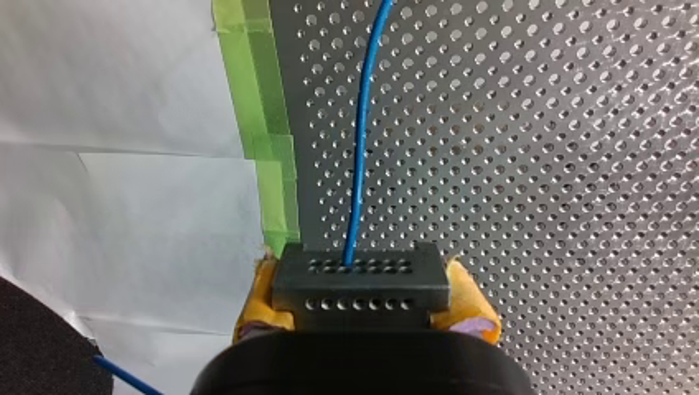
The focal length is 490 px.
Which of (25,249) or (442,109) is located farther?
(25,249)

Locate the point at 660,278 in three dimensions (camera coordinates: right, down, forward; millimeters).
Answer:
(301, 66, 486)

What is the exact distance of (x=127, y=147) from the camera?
511 millimetres

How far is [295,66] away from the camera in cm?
44.0

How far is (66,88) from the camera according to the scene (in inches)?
19.33

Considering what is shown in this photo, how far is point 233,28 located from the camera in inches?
17.04

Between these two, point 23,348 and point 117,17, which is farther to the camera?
point 23,348

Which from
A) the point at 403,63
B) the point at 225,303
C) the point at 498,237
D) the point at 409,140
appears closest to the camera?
the point at 403,63

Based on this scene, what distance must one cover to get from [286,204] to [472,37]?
0.237 metres

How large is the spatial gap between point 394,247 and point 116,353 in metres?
0.436

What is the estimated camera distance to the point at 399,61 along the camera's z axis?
0.425 metres

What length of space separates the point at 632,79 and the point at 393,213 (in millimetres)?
234

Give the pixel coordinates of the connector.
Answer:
[360,275]

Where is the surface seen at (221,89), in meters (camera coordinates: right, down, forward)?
(-0.120, -0.113, 0.460)

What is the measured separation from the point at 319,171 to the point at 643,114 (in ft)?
0.944

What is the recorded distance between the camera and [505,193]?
0.467m

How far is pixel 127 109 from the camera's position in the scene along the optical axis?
1.606 ft

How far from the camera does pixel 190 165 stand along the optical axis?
19.90 inches
